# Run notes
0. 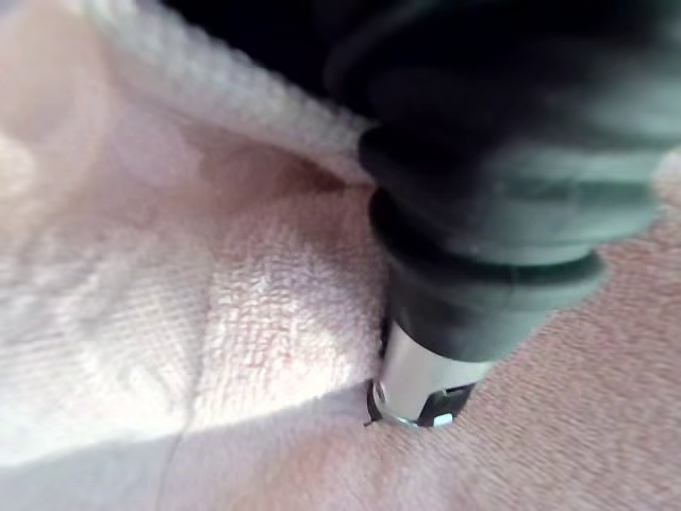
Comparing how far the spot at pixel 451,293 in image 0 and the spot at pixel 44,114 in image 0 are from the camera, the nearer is the spot at pixel 451,293 in image 0.
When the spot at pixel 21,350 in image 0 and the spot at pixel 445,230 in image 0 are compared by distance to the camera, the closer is the spot at pixel 445,230 in image 0.
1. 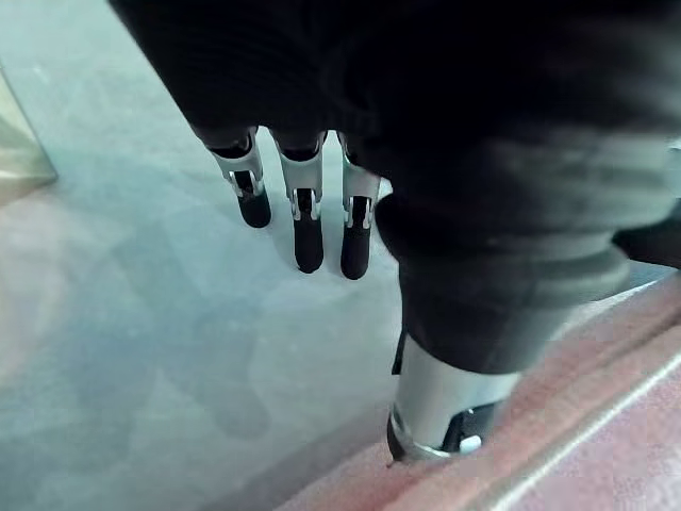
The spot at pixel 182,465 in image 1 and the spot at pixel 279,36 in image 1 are six inches apart.
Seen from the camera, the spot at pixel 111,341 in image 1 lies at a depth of six inches.
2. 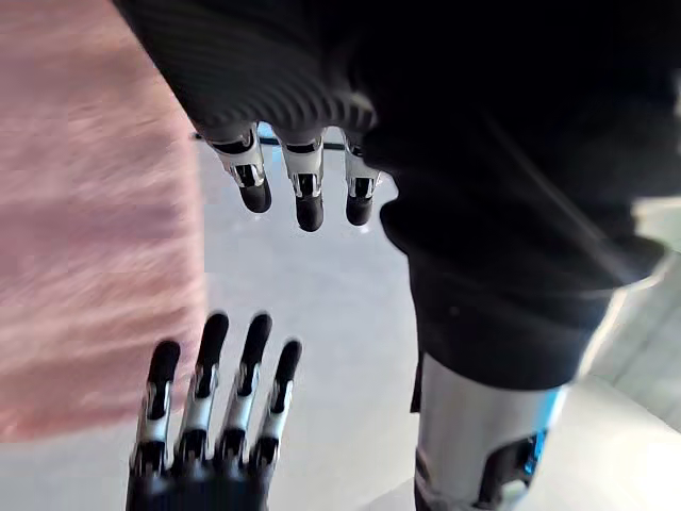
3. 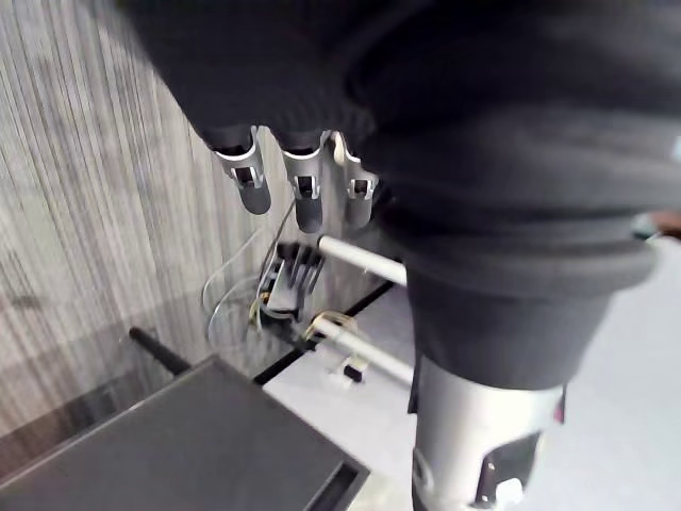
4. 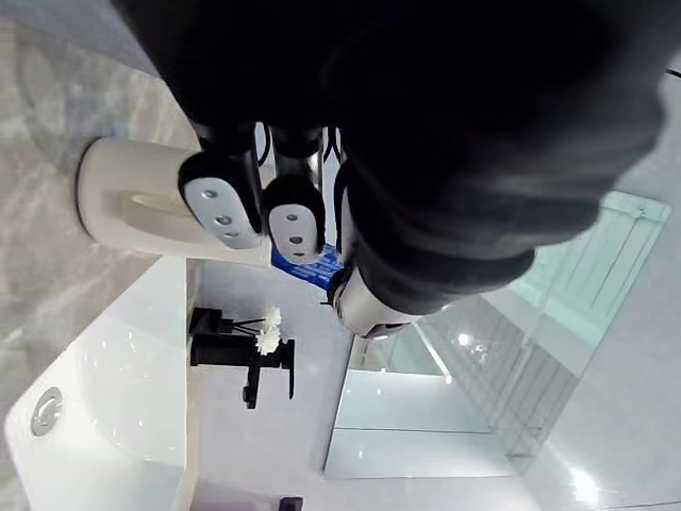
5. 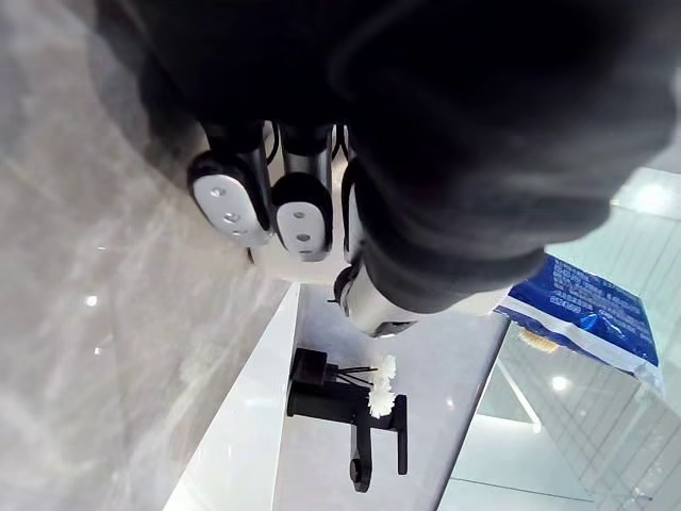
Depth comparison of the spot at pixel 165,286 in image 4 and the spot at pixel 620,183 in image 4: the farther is the spot at pixel 620,183 in image 4.
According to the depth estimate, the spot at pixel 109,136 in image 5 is three inches from the camera.
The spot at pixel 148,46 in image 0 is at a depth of four inches.
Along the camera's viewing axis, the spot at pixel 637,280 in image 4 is twenty-eight inches out.
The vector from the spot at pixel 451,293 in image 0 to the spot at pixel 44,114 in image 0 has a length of six inches.
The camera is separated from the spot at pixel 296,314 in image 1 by seven inches.
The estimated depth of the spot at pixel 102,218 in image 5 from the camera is three inches.
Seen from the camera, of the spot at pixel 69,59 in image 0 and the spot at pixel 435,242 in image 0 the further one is the spot at pixel 69,59 in image 0.
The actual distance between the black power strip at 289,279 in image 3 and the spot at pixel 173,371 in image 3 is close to eighteen inches.
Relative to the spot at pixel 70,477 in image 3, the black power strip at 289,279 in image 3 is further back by twenty-four inches.
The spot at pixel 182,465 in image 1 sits six inches from the camera.
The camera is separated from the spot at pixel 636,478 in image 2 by forty inches.
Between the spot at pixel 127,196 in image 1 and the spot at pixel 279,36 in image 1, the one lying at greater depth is the spot at pixel 127,196 in image 1.
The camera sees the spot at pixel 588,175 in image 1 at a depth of two inches.
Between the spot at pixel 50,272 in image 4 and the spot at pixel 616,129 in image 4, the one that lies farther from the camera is the spot at pixel 50,272 in image 4.
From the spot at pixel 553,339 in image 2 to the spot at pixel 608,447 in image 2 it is fifty-eight inches.
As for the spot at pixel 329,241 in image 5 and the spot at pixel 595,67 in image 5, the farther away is the spot at pixel 329,241 in image 5.
